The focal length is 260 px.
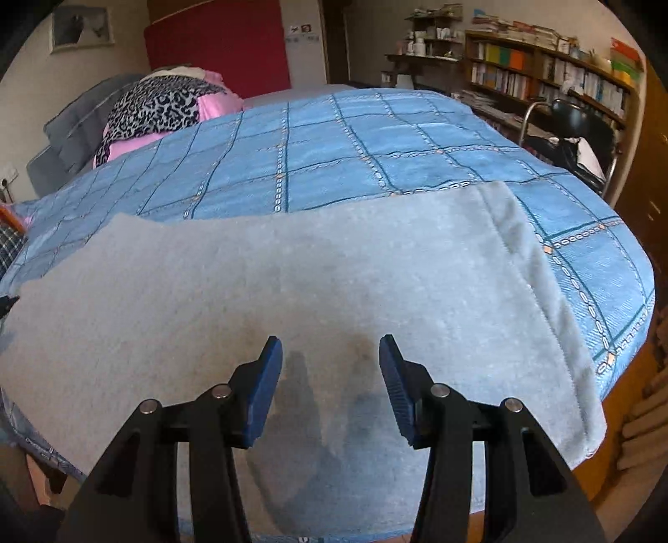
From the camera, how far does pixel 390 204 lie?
0.204 meters

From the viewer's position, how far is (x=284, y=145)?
438mm

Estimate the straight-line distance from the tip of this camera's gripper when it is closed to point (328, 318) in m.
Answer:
0.029

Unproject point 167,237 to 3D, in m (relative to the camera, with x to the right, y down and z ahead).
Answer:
(-0.170, -0.040, 0.228)

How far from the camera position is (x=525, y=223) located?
15.0cm

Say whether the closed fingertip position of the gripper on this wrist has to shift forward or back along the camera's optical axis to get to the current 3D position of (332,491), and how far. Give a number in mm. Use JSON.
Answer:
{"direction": "back", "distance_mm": 31}

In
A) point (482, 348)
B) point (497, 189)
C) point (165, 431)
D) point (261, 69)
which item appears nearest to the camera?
point (165, 431)

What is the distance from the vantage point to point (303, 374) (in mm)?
138

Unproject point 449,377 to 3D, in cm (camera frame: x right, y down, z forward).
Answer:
(6.7, 5.8, 12.6)

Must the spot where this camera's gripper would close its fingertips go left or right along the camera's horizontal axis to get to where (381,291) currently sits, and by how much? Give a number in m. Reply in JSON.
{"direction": "right", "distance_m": 0.031}

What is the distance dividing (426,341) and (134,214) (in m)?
0.466

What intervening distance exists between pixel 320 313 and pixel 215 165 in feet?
1.323

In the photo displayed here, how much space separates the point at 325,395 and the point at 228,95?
1754 mm

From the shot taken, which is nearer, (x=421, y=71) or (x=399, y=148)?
(x=399, y=148)

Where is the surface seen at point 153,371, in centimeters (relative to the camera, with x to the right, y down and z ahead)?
(-12.5, 6.8, 14.1)

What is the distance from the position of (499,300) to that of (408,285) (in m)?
0.067

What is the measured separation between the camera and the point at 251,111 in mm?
605

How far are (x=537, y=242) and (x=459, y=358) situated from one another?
108 mm

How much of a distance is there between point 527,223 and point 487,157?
0.274 m

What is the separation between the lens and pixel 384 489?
96mm

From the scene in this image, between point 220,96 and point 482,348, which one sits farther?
point 220,96

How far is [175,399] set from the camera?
5.03 inches

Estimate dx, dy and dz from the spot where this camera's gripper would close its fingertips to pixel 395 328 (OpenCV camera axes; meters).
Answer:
(0.038, -0.005, 0.019)

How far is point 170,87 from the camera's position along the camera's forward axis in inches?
32.07

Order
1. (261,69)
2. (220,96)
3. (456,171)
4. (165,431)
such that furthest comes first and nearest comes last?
1. (261,69)
2. (220,96)
3. (456,171)
4. (165,431)

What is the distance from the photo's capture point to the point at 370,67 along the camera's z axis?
11.207 feet

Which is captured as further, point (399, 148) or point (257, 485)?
point (399, 148)
